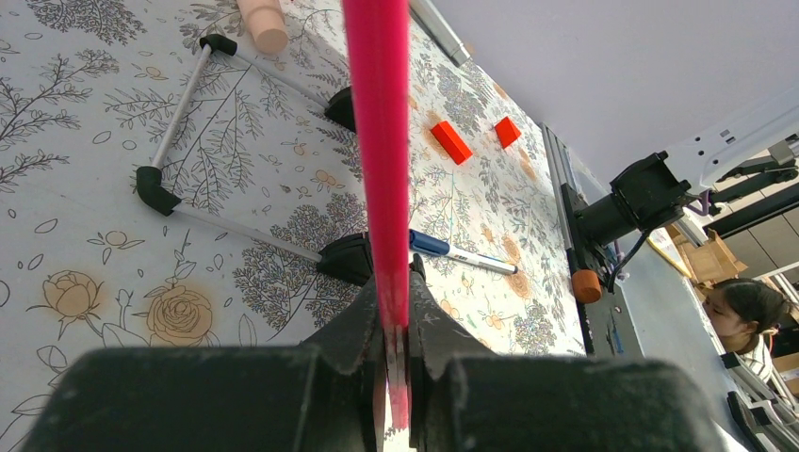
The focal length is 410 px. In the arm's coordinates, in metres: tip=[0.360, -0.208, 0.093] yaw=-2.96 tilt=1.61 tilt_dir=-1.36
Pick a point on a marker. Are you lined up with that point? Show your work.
Marker: pixel (425, 244)
Spot straight below the gripper: (289, 361)
Offset right in the image ≈ 0.086 m
Offset up in the image ≈ 0.116 m
Image right, in the arm's axes = (cos(yaw), sin(yaw)) = (cos(-2.96), sin(-2.96)) = (-0.984, -0.181)
Image up, in the arm's axes = (-sin(yaw), cos(yaw)) = (0.181, -0.984)
Move = offset right * image right + offset up * image up = 0.086 * (-0.984, -0.181) + 0.116 * (0.181, -0.984) = (-0.064, -0.130) m
Target = tip + move = (0.360, -0.208) + (-0.064, -0.130) = (0.296, -0.338) m
Distance to move = sqrt((-0.064)^2 + (-0.130)^2) = 0.145 m
Lined up (within 0.02 m)? 0.145 >= 0.02, so no
